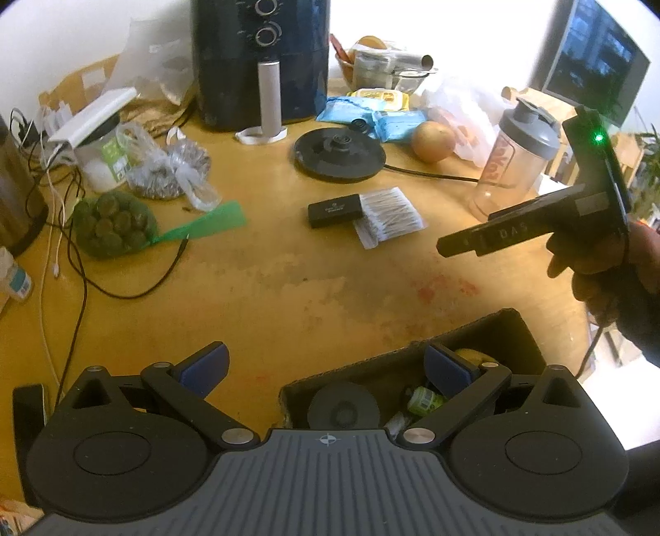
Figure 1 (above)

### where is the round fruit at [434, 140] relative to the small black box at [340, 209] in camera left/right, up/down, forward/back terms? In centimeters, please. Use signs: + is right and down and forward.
(12.9, -11.1, 4.0)

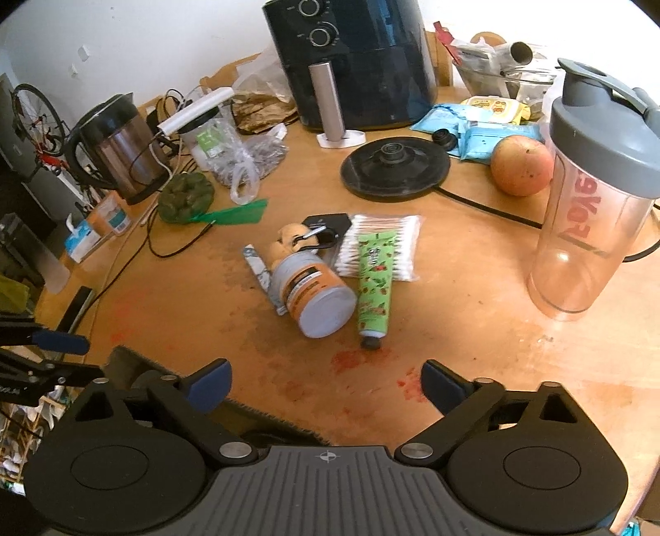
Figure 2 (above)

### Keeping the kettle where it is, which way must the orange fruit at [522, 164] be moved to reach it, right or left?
left

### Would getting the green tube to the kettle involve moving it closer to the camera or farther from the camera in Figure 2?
farther

